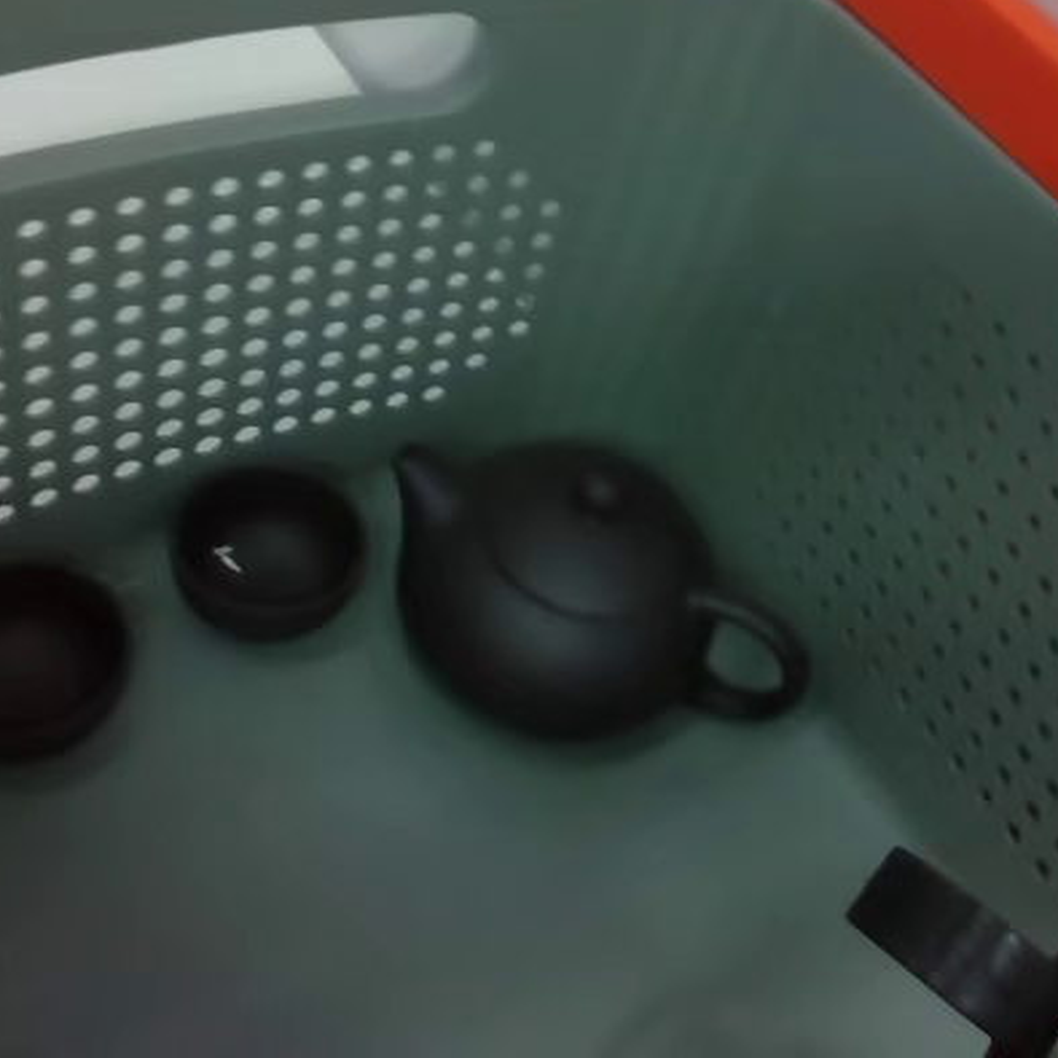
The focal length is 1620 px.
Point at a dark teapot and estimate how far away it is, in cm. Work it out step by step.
Location: (565, 608)
Endpoints: (596, 450), (608, 734)
Span in pixels = sqrt((608 - 596)^2 + (734 - 450)^2) = 284 px
True span ≈ 6.9 cm
Distance = focal length * true span / span in pixels = 1620 * 6.9 / 284 = 39.4 cm
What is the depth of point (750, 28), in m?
0.35
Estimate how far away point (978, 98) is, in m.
0.32
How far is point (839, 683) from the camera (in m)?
0.42
